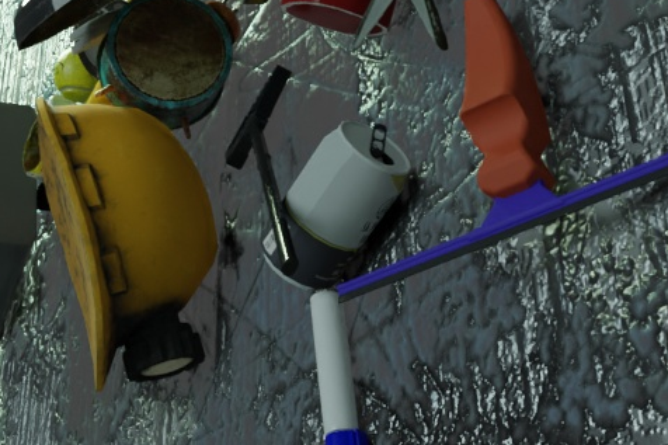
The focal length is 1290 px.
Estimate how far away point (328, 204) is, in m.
0.881
